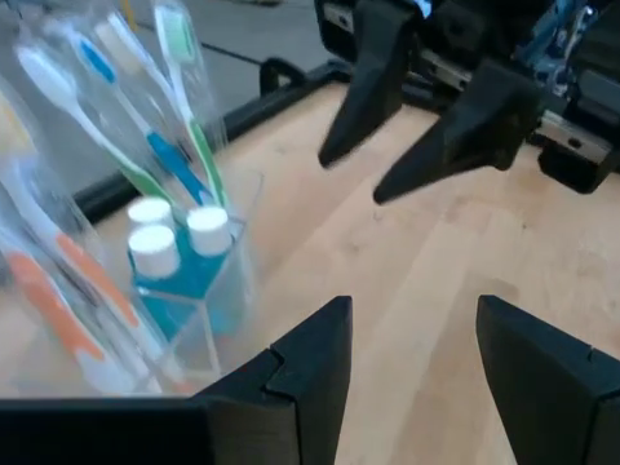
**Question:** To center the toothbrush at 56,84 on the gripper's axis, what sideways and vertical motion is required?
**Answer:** left: 17.8 centimetres and up: 5.6 centimetres

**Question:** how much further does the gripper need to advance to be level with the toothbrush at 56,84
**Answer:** 13.5 centimetres

